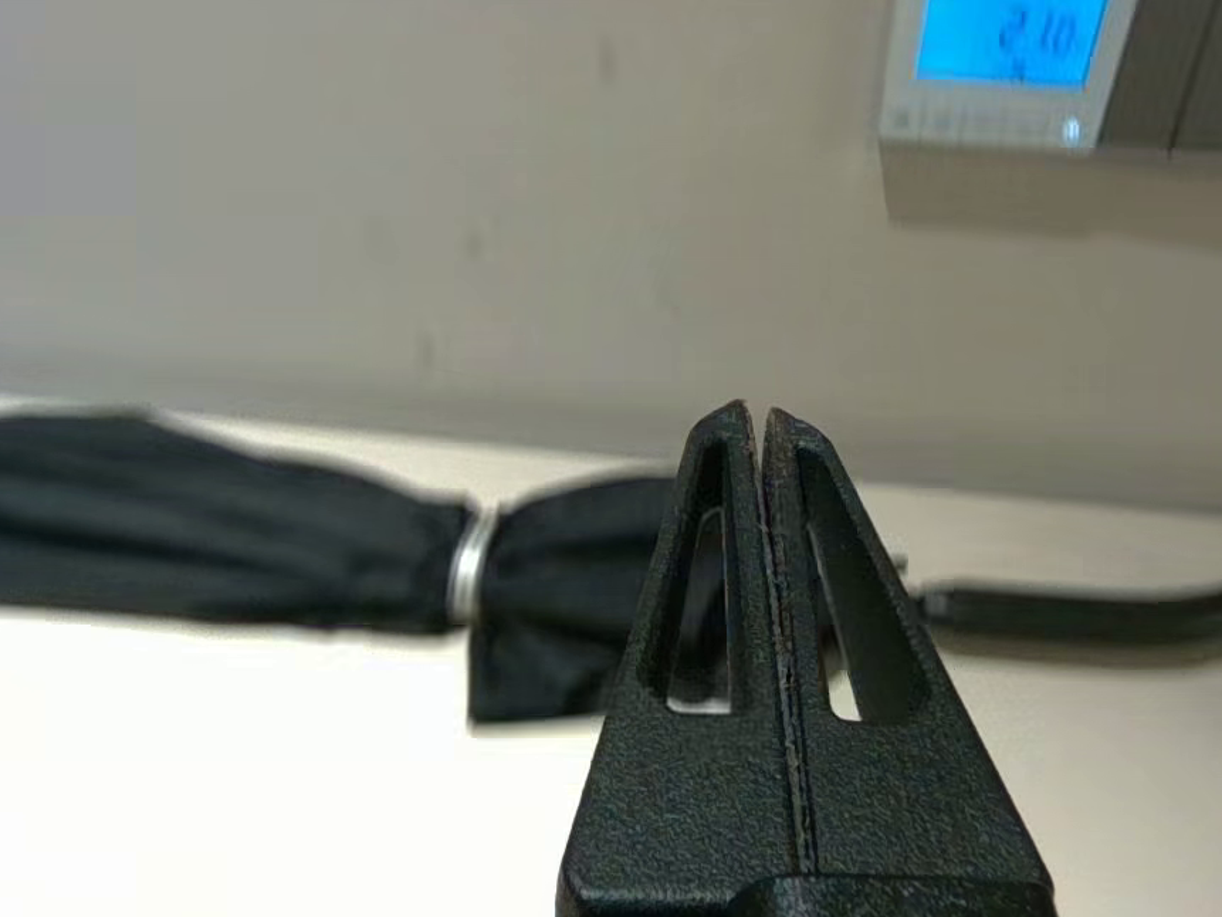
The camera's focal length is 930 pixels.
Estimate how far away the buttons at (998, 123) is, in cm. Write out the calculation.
True size ≈ 7.9 cm
Edges: (882, 118), (1085, 128)
Apparent size = √((1085 − 882)² + (128 − 118)²) = 203 px
Depth = focal length × true size / apparent size = 930 × 7.9 / 203 = 36.2 cm
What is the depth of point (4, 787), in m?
0.328
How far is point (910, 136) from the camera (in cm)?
37.1
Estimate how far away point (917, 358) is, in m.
0.451
